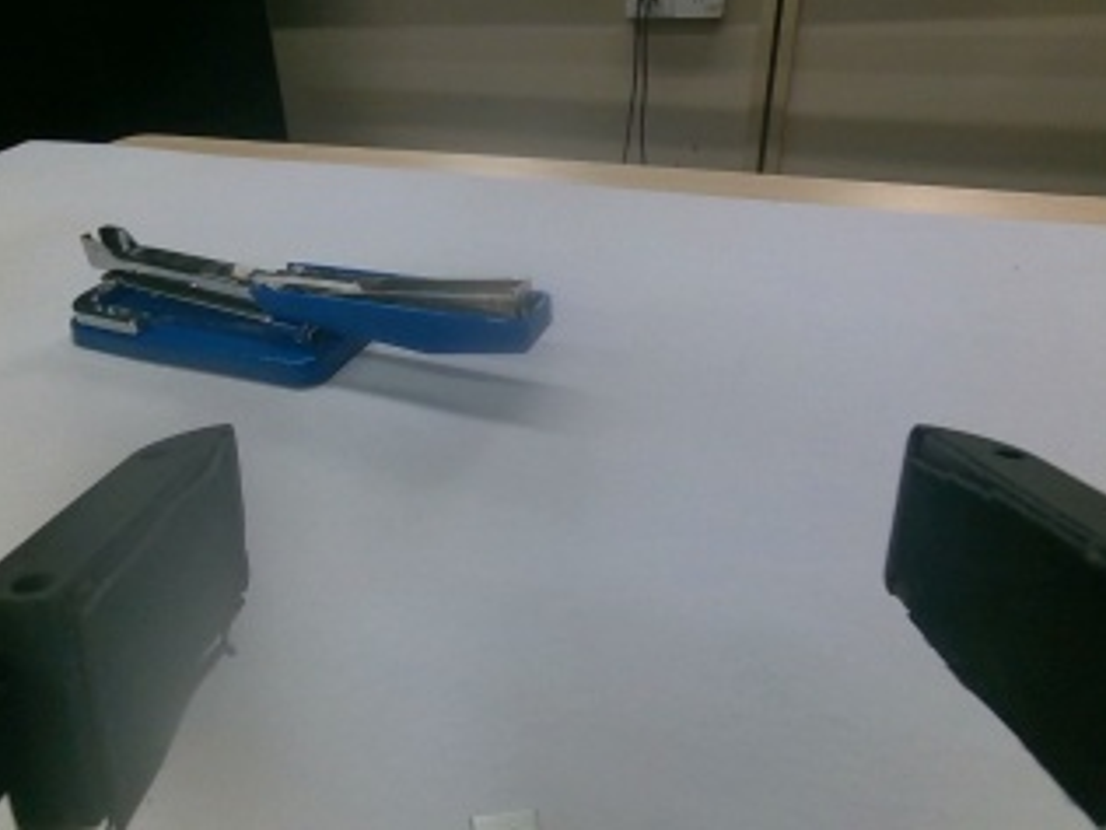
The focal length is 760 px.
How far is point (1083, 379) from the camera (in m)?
0.248
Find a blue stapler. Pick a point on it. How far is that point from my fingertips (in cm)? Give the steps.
Where the fingertips would meet: pixel (555, 467), depth ≈ 11.2 cm
Blue stapler: pixel (271, 327), depth ≈ 29.1 cm
Forward = object depth - fingertip depth = 29.1 - 11.2 = 17.9 cm
Right of the fingertips ≈ -9.4 cm
Down from the fingertips ≈ -4.0 cm
Distance = √(forward² + right² + down²) = √(17.9² + (-9.4)² + (-4.0)²) = 20.6 cm
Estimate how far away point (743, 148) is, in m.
1.443
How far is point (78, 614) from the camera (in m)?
0.060
